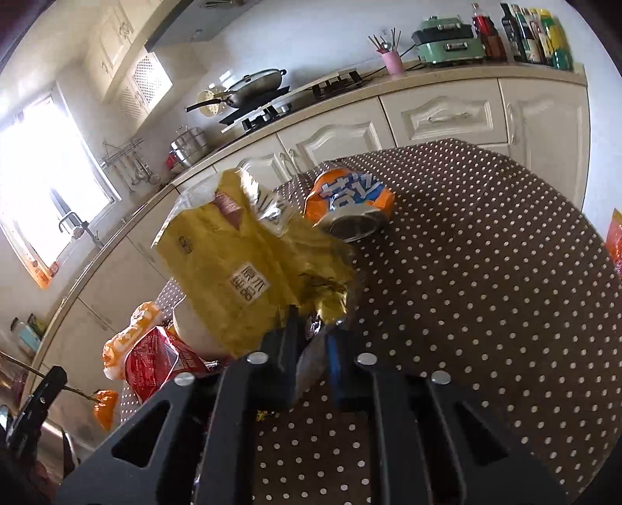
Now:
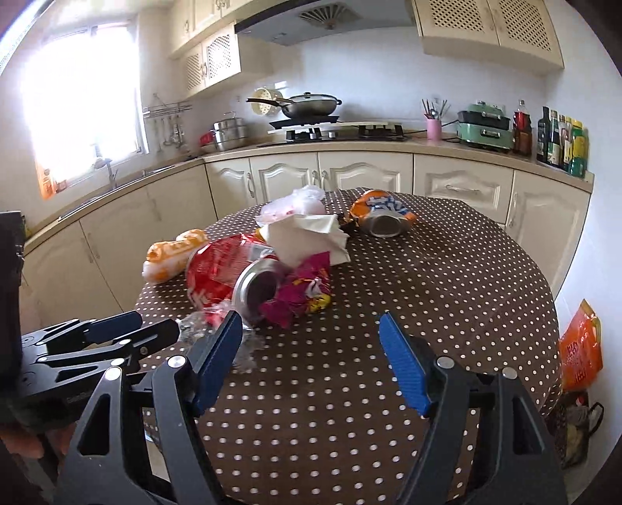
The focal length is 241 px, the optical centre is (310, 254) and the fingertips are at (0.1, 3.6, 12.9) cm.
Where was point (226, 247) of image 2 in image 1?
[149, 347]
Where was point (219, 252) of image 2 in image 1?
[145, 355]
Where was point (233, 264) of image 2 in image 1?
[162, 367]
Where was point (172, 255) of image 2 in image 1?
[124, 350]
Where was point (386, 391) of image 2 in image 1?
out of view
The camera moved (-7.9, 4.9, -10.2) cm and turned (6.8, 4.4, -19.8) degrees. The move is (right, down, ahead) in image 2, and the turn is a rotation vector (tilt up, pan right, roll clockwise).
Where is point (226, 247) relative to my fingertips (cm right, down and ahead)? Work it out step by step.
Same point in image 1: (149, 347)
Lens distortion: too large to triangulate
Depth: about 23.9 cm
Right of the camera: about -8.7 cm
Down from the camera: about -0.7 cm
From the fingertips = (right, down, depth) - fingertips = (-8.7, -0.7, 23.9) - (0.1, 3.6, 12.9) = (-8.8, -4.3, 11.0) cm
Between the fingers? no
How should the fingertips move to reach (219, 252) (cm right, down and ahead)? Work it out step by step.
Same point in image 1: (145, 355)
Lens distortion: too large to triangulate
Depth: about 23.5 cm
Right of the camera: about -9.3 cm
Down from the camera: about -0.2 cm
From the fingertips = (right, down, depth) - fingertips = (-9.3, -0.2, 23.5) - (0.1, 3.6, 12.9) = (-9.4, -3.8, 10.6) cm
Between the fingers? no
